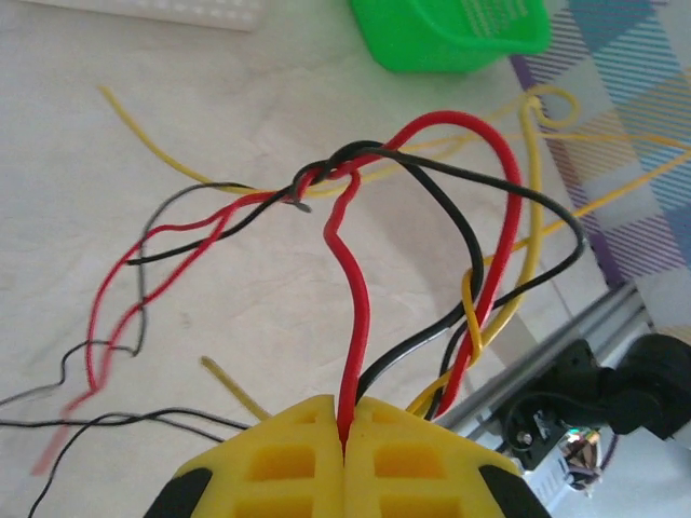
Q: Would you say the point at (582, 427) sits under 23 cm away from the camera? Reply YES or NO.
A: NO
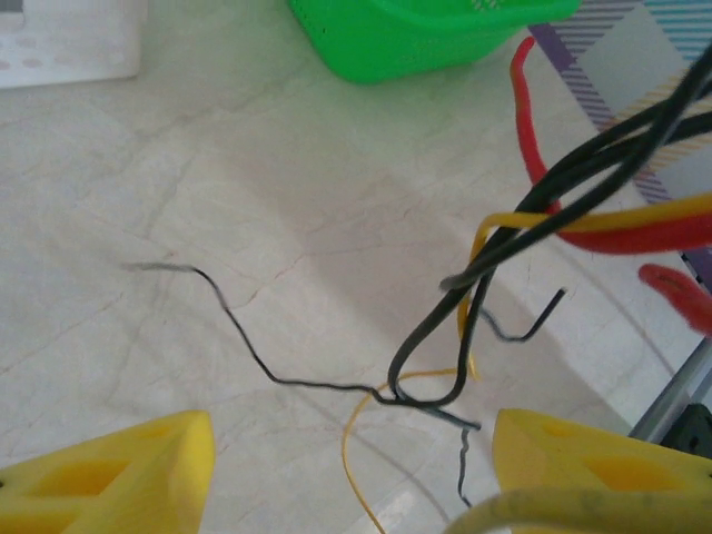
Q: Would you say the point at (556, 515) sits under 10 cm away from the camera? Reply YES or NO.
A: YES
